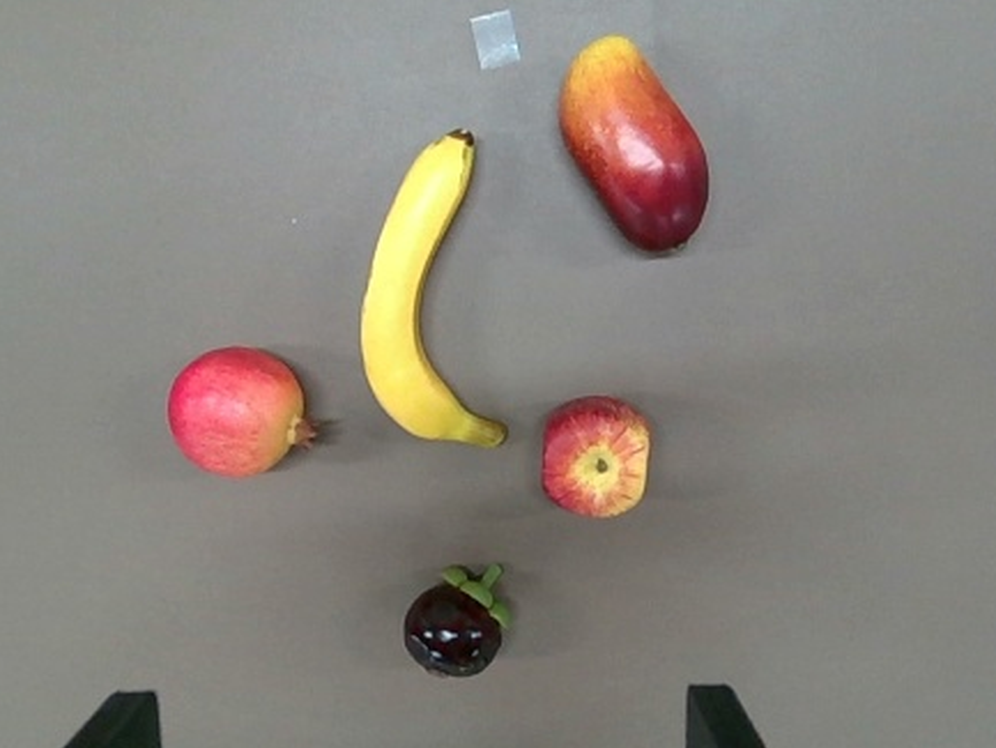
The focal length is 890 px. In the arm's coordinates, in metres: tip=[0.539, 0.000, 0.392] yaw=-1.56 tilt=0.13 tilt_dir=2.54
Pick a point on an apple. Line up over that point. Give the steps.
Apple: at (599, 459)
Going straight down, the gripper lands at: (516, 346)
Gap right in the image: about 0.047 m
Gap up in the image: about -0.054 m
Image right, in the arm's axes = (cos(yaw), sin(yaw)) = (cos(-1.56), sin(-1.56)) = (0.011, -1.000)
Image up, in the arm's axes = (-sin(yaw), cos(yaw)) = (1.000, 0.011)
Move = gap right * image right + gap up * image up = 0.047 * (0.011, -1.000) + (-0.054) * (1.000, 0.011) = (-0.053, -0.048) m
Target = tip + move = (0.539, 0.000) + (-0.053, -0.048) = (0.486, -0.048) m
Distance to move = sqrt((-0.053)^2 + (-0.048)^2) = 0.072 m
Lined up before the move (within 0.02 m)? 0.072 >= 0.02, so no
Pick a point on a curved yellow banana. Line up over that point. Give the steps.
Curved yellow banana: at (408, 295)
Going straight down, the gripper lands at: (516, 346)
Gap right in the image: about -0.061 m
Gap up in the image: about 0.037 m
Image right, in the arm's axes = (cos(yaw), sin(yaw)) = (cos(-1.56), sin(-1.56)) = (0.011, -1.000)
Image up, in the arm's axes = (-sin(yaw), cos(yaw)) = (1.000, 0.011)
Move = gap right * image right + gap up * image up = -0.061 * (0.011, -1.000) + 0.037 * (1.000, 0.011) = (0.036, 0.061) m
Target = tip + move = (0.539, 0.000) + (0.036, 0.061) = (0.575, 0.061) m
Distance to move = sqrt(0.036^2 + 0.061^2) = 0.071 m
Lined up before the move (within 0.02 m)? 0.071 >= 0.02, so no
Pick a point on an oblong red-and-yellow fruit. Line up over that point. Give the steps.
Oblong red-and-yellow fruit: at (636, 143)
Going straight down, the gripper lands at: (516, 346)
Gap right in the image: about 0.067 m
Gap up in the image: about 0.118 m
Image right, in the arm's axes = (cos(yaw), sin(yaw)) = (cos(-1.56), sin(-1.56)) = (0.011, -1.000)
Image up, in the arm's axes = (-sin(yaw), cos(yaw)) = (1.000, 0.011)
Move = gap right * image right + gap up * image up = 0.067 * (0.011, -1.000) + 0.118 * (1.000, 0.011) = (0.119, -0.066) m
Target = tip + move = (0.539, 0.000) + (0.119, -0.066) = (0.658, -0.066) m
Distance to move = sqrt(0.119^2 + (-0.066)^2) = 0.136 m
Lined up before the move (within 0.02 m)? 0.136 >= 0.02, so no
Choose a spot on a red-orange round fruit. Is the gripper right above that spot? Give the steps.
Red-orange round fruit: at (233, 413)
Going straight down, the gripper lands at: (516, 346)
Gap right in the image: about -0.158 m
Gap up in the image: about -0.024 m
Image right, in the arm's axes = (cos(yaw), sin(yaw)) = (cos(-1.56), sin(-1.56)) = (0.011, -1.000)
Image up, in the arm's axes = (-sin(yaw), cos(yaw)) = (1.000, 0.011)
Move = gap right * image right + gap up * image up = -0.158 * (0.011, -1.000) + (-0.024) * (1.000, 0.011) = (-0.026, 0.158) m
Target = tip + move = (0.539, 0.000) + (-0.026, 0.158) = (0.513, 0.158) m
Distance to move = sqrt((-0.026)^2 + 0.158^2) = 0.160 m
Lined up (within 0.02 m)? 0.160 >= 0.02, so no
